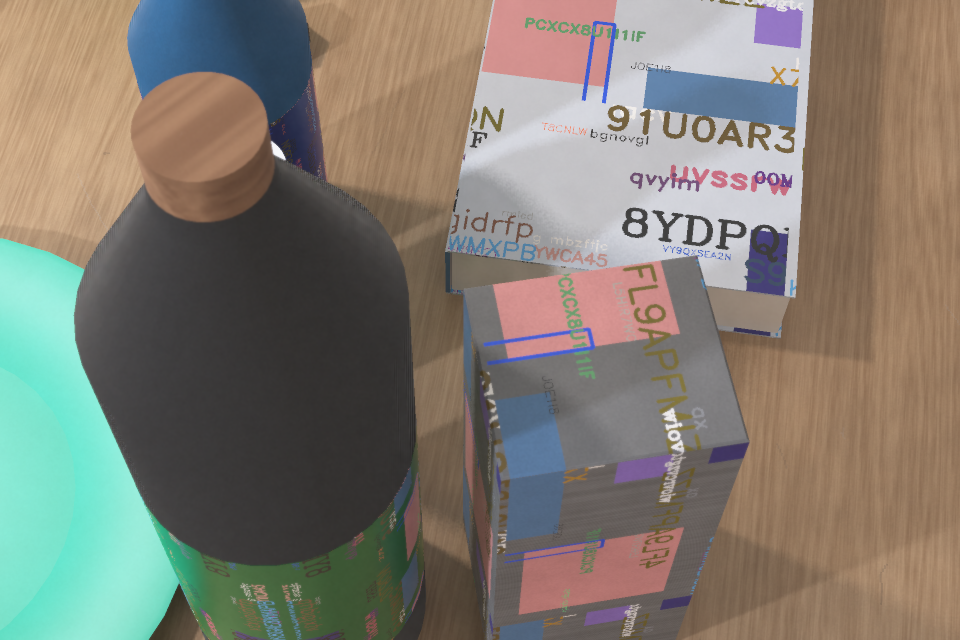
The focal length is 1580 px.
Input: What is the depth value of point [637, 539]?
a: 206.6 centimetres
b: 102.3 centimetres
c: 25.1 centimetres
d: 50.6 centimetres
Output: d
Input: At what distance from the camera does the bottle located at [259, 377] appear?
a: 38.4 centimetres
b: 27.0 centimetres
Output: a
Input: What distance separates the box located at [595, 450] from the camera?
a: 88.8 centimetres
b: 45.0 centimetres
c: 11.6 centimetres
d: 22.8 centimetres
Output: b
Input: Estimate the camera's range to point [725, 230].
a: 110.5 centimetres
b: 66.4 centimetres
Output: b
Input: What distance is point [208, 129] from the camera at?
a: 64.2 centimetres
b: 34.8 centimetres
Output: b
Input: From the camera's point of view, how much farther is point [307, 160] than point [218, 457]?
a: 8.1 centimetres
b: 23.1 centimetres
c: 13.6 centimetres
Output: b
